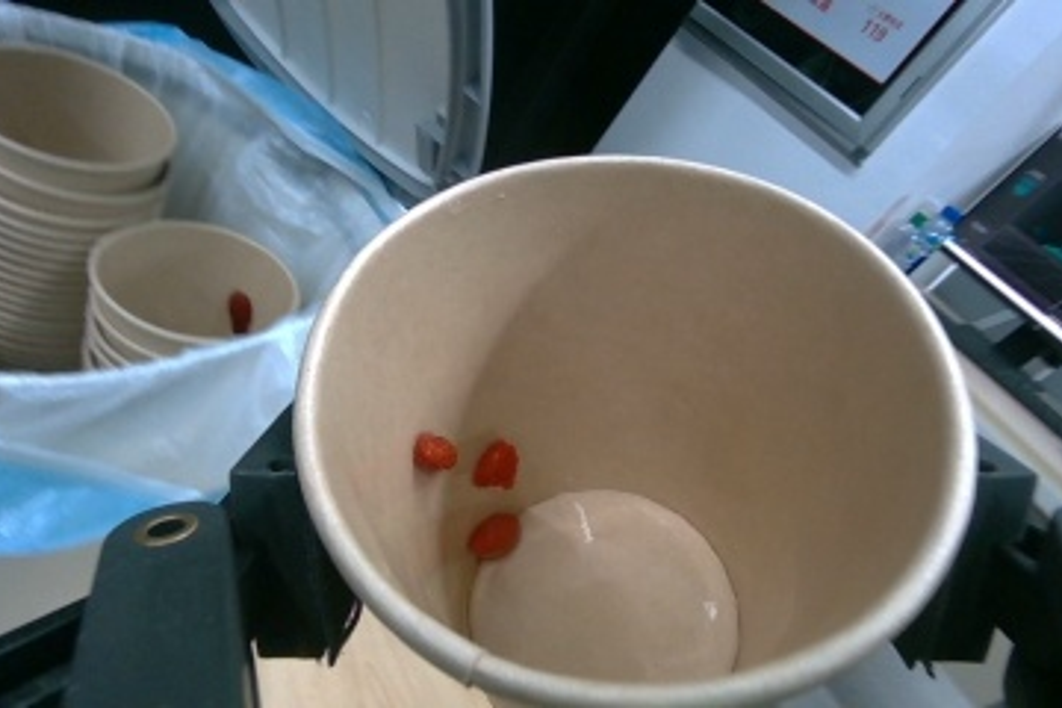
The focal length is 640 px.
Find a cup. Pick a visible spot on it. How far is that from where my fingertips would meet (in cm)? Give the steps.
Where the fingertips would meet: at (588, 391), depth ≈ 11.2 cm
Cup: at (800, 367), depth ≈ 9.4 cm
Ahead = object depth - fingertip depth = 9.4 - 11.2 = -1.8 cm
Right of the fingertips ≈ 3.0 cm
Down from the fingertips ≈ -0.5 cm
Straight-line distance = √(ahead² + right² + down²) = √((-1.8)² + 3.0² + (-0.5)²) = 3.5 cm
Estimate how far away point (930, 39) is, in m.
1.205
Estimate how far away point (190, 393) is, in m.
0.190
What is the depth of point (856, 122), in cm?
129.9
